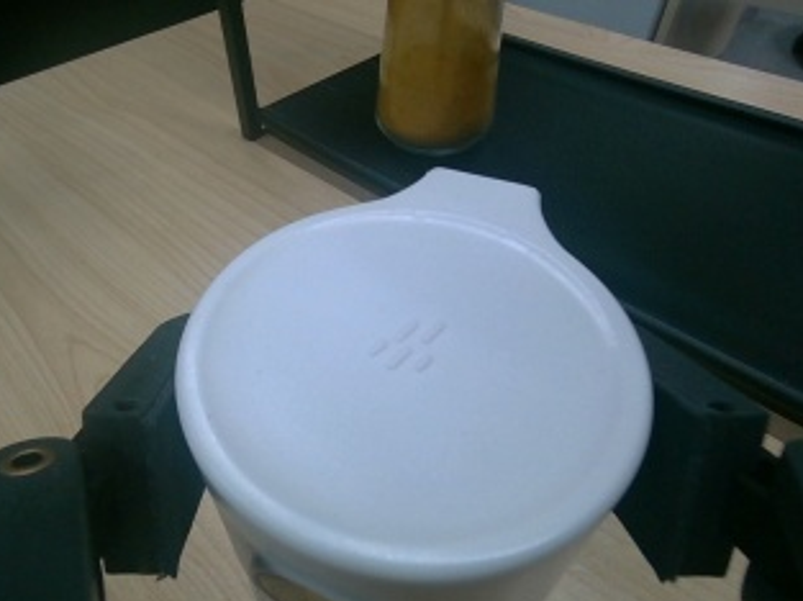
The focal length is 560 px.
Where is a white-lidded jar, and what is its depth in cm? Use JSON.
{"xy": [414, 373], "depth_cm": 7.4}
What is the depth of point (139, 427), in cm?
6.8
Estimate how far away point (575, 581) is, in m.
0.192
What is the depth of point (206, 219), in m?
0.341
